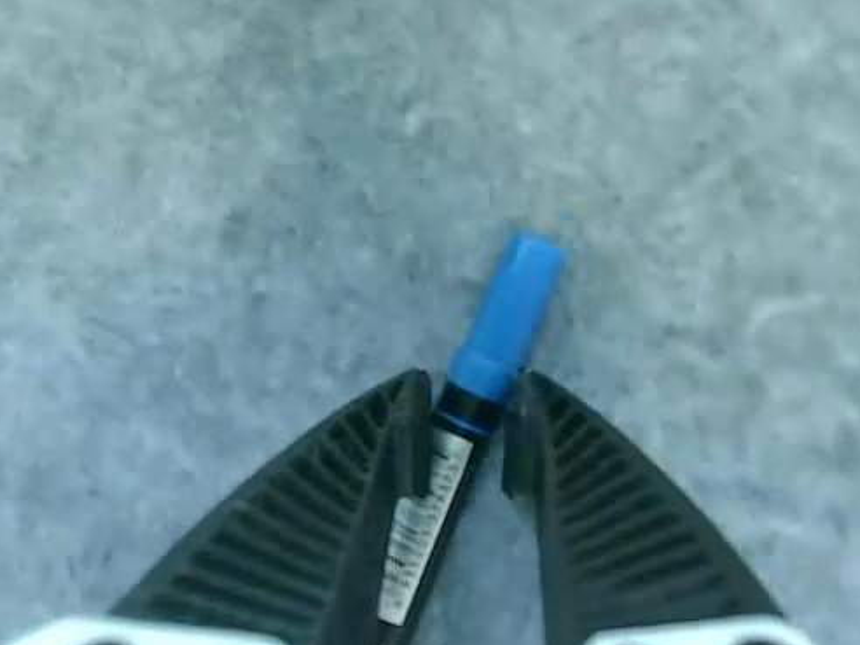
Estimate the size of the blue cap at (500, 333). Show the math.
Real span ≈ 2.8 cm
Edges: (473, 392), (546, 239)
Apparent span = sqrt((546 - 473)^2 + (392 - 239)^2) = 170 px
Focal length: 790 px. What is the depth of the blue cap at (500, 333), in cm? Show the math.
Distance = focal length * real span / apparent span = 790 * 2.8 / 170 = 13.0 cm
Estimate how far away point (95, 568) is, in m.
0.15
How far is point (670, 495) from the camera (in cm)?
10.0
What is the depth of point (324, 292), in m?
0.14
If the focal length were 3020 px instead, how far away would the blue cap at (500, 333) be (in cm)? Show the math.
Distance = focal length * real span / apparent span = 3020 * 2.8 / 170 = 49.7 cm
